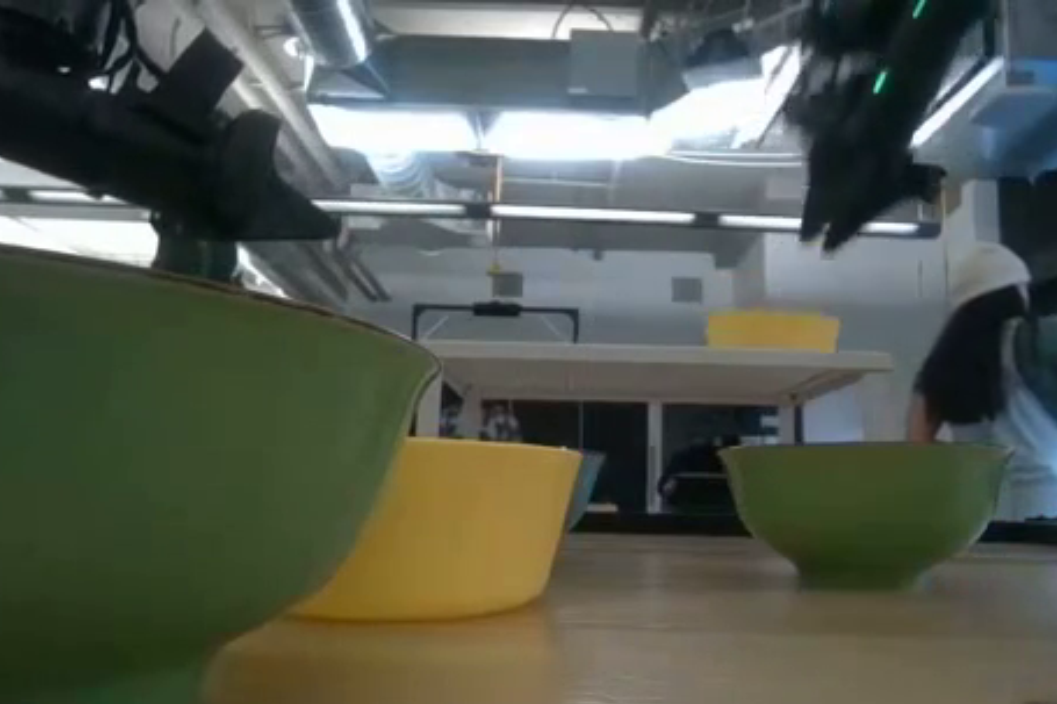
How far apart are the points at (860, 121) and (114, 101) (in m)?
0.496
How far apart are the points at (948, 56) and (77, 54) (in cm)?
60.1
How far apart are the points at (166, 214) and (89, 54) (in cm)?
9.5
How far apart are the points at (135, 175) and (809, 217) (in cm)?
49.5
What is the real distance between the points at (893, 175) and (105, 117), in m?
0.587
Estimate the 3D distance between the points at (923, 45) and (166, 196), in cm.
54.9
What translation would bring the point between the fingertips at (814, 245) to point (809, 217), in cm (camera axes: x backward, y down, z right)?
2.3, -1.8, -1.1
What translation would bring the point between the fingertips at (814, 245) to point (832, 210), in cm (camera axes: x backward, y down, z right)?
3.6, -2.0, 0.3
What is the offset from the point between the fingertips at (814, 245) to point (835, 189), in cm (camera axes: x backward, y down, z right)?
4.7, -3.4, 0.1
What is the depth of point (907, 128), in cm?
60.0
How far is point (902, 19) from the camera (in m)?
0.587
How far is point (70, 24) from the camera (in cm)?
41.3
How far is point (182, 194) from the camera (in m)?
0.454
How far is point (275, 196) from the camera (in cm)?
49.0
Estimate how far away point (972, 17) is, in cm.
57.5
